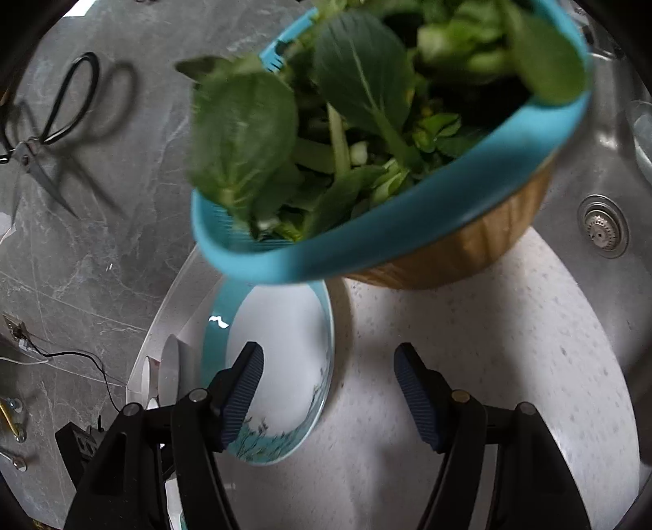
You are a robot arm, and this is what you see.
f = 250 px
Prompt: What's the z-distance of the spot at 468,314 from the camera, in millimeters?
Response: The depth is 128 millimeters.

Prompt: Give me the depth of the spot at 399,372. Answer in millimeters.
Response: It's roughly 104 millimeters from the lens.

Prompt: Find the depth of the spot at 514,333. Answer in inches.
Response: Its depth is about 4.2 inches.

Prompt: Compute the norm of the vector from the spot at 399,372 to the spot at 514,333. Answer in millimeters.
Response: roughly 70 millimeters

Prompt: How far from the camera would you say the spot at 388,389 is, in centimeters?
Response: About 14.6 centimeters from the camera.

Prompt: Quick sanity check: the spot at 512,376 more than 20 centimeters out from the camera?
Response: No.

